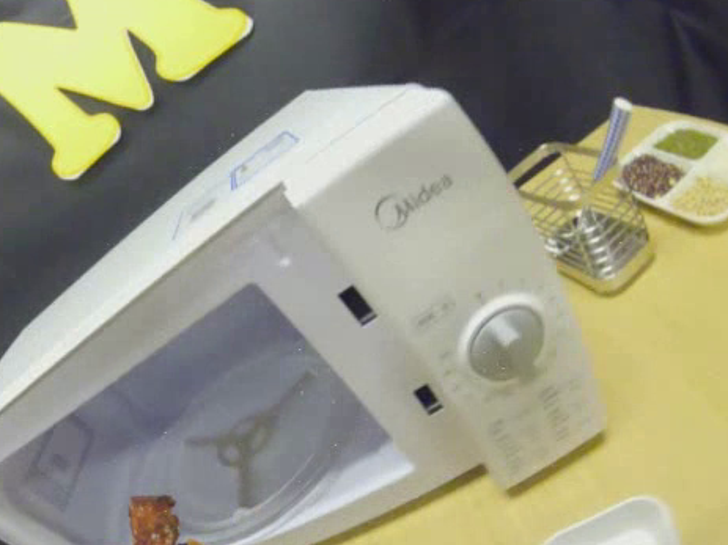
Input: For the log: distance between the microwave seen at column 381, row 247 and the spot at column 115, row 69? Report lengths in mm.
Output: 588 millimeters.
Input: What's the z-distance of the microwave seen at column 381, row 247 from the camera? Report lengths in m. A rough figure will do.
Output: 0.21 meters.
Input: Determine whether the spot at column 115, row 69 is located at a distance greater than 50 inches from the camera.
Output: No.
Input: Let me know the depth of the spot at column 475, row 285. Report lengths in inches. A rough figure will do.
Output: 9 inches.
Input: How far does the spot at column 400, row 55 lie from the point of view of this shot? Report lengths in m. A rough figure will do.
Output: 0.65 meters.
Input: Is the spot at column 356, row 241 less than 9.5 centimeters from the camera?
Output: No.
